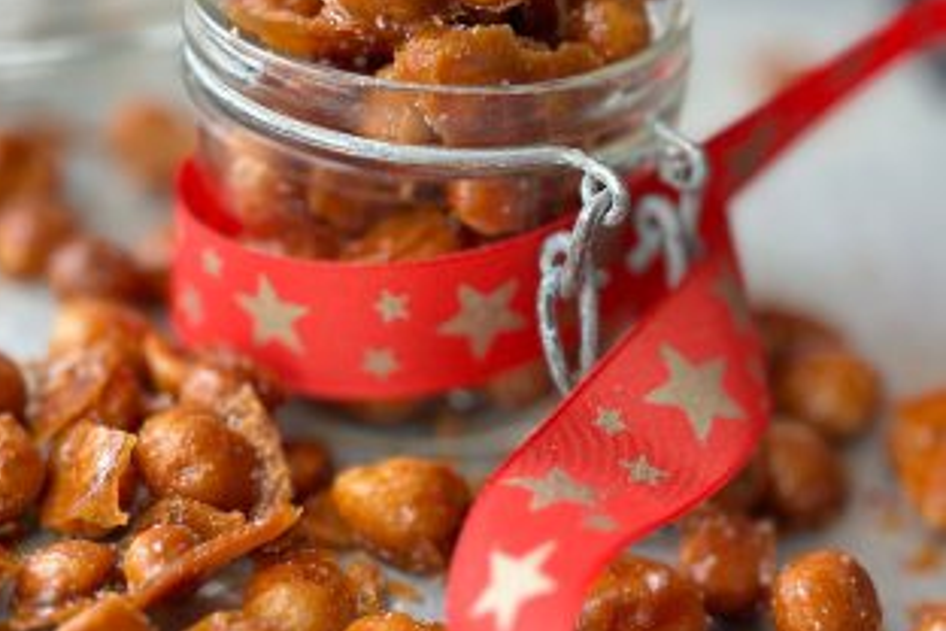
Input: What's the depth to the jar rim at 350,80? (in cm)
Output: 38.6
